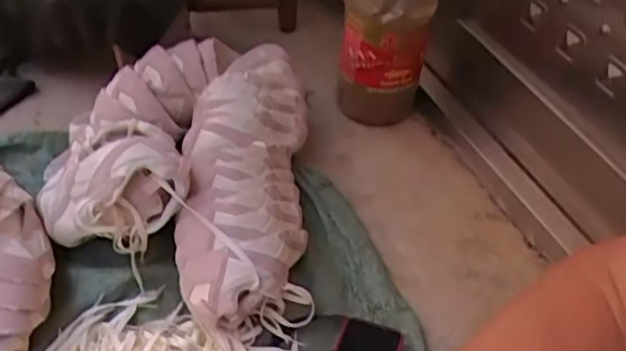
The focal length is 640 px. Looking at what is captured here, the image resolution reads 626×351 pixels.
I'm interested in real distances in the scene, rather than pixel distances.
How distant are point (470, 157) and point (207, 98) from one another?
0.520m

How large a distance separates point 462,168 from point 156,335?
2.163 feet

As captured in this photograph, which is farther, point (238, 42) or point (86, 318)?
point (238, 42)

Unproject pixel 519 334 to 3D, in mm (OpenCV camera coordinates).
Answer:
(92, 71, 283)

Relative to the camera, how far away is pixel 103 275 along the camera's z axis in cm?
87.8

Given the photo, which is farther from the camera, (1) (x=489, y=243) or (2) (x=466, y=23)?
(2) (x=466, y=23)

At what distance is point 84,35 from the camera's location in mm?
1079

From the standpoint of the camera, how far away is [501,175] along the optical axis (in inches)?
46.94

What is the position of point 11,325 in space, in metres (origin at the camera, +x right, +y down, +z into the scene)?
(-0.349, 0.175, 0.737)

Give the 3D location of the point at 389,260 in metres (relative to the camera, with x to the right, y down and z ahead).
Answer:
(0.123, 0.137, 1.027)

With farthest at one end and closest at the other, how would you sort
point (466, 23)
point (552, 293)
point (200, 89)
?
1. point (466, 23)
2. point (200, 89)
3. point (552, 293)

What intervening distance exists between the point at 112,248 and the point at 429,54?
0.812 m

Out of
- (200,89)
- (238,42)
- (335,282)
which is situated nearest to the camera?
(335,282)

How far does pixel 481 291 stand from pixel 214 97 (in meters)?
0.532

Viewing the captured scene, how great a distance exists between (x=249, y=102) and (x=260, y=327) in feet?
1.159

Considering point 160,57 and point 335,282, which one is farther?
point 160,57

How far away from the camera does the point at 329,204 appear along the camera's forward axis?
1.057 m

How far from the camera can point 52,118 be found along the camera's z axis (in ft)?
3.698

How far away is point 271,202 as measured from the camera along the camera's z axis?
2.998 ft

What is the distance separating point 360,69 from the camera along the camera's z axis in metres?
1.169

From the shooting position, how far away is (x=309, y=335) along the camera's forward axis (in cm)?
87.6

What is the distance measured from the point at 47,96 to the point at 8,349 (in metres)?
0.540

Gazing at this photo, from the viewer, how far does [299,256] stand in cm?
94.1
